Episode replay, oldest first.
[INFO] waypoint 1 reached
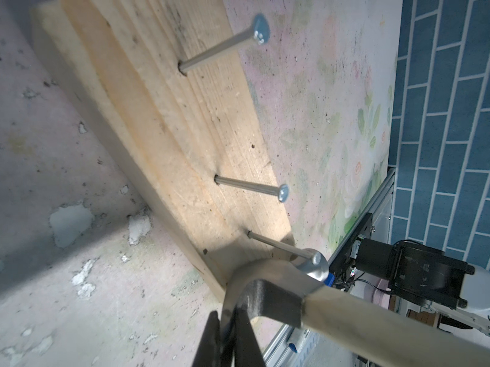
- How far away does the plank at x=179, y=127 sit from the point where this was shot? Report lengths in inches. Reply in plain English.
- The plank at x=179, y=127 sits 3.8 inches from the camera.
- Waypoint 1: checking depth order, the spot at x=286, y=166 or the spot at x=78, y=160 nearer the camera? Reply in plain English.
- Comparing the spot at x=286, y=166 and the spot at x=78, y=160, the smaller distance from the camera belongs to the spot at x=78, y=160.
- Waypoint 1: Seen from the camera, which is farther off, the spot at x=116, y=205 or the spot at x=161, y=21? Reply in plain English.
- Between the spot at x=116, y=205 and the spot at x=161, y=21, the object deeper in the scene is the spot at x=116, y=205.
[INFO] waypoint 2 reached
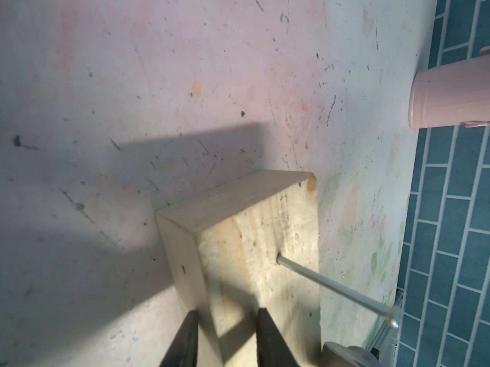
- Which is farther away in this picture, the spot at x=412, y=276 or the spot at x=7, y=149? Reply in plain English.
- Seen from the camera, of the spot at x=412, y=276 and the spot at x=7, y=149 the further one is the spot at x=412, y=276.
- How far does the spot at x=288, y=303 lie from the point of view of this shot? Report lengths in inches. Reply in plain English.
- From the viewpoint of this photo, the spot at x=288, y=303 is 4.2 inches away.
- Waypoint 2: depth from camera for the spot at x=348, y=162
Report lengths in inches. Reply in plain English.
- In camera coordinates, the spot at x=348, y=162 has a depth of 9.5 inches.
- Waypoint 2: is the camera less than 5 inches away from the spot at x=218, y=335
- Yep
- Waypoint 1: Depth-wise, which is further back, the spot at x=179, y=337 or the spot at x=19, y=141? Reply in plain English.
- Seen from the camera, of the spot at x=179, y=337 and the spot at x=19, y=141 the further one is the spot at x=179, y=337.
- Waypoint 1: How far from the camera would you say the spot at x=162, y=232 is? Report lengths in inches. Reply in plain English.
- The camera is separated from the spot at x=162, y=232 by 5.4 inches.
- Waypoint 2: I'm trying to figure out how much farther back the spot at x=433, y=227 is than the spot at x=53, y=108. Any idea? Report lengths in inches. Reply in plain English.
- Along the optical axis, the spot at x=433, y=227 is offset behind the spot at x=53, y=108 by 18.2 inches.
